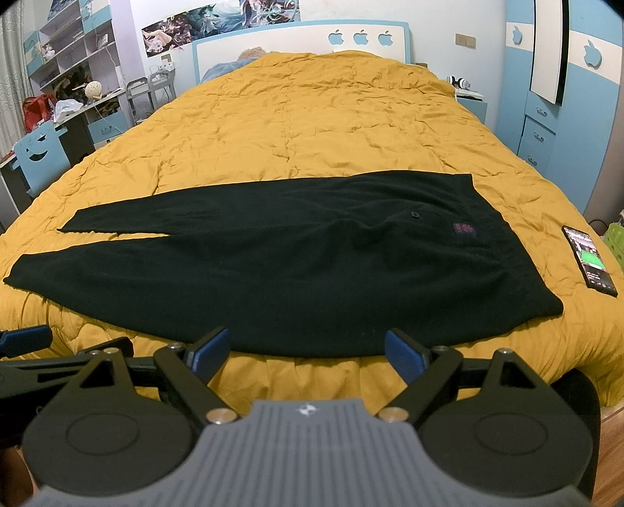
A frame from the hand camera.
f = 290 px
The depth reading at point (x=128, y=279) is 14.1 inches.
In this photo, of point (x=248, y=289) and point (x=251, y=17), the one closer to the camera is point (x=248, y=289).
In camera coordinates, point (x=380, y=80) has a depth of 49.1 inches.
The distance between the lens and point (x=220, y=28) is 61.0 inches.
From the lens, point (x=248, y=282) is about 13.9 inches away.
